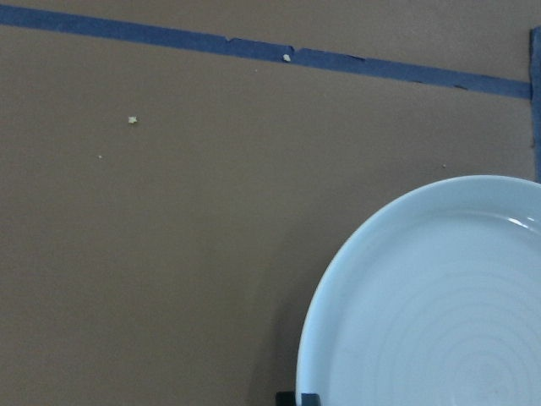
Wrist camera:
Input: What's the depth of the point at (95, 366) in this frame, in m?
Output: It's roughly 0.160 m from the lens.
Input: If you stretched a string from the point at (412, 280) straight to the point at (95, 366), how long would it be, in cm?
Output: Looks like 14.4 cm.
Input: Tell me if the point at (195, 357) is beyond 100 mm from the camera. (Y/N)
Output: Y
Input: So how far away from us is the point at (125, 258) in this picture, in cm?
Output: Roughly 16.9 cm.
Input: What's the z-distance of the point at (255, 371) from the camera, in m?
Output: The point at (255, 371) sits about 0.169 m away.
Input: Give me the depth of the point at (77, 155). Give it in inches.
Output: Maybe 6.8 in.
